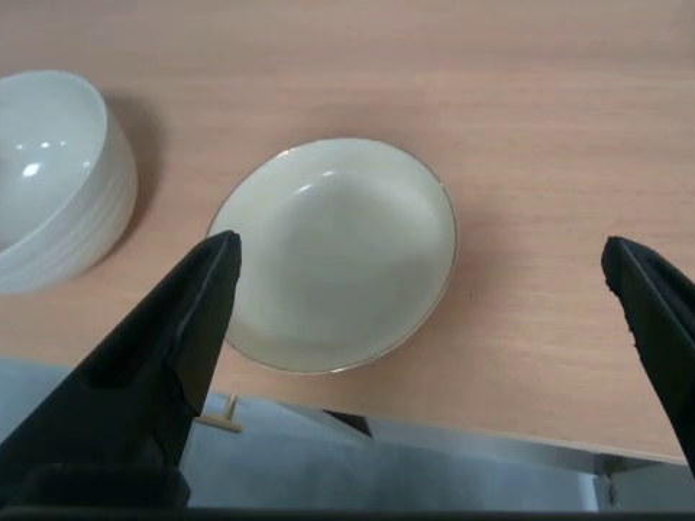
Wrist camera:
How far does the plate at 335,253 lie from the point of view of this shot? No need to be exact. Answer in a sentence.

From the lens, the plate at 335,253 is about 26 centimetres away.

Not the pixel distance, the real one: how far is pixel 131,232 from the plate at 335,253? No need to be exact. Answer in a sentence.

In the real scene, pixel 131,232 and the plate at 335,253 are separated by 13 centimetres, point to point.

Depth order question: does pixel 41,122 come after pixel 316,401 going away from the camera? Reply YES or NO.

YES

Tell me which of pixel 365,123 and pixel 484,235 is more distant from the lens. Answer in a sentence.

Of pixel 365,123 and pixel 484,235, the one farther from the camera is pixel 365,123.

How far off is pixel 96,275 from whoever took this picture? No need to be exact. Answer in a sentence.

The range from the camera to pixel 96,275 is 29 centimetres.

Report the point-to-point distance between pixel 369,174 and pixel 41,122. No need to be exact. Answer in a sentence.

A string stretched from pixel 369,174 to pixel 41,122 would measure 21 centimetres.

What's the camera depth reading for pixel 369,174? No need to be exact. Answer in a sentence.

The distance from the camera to pixel 369,174 is 27 centimetres.

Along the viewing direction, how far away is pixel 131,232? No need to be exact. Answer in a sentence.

Pixel 131,232 has a depth from the camera of 31 centimetres.

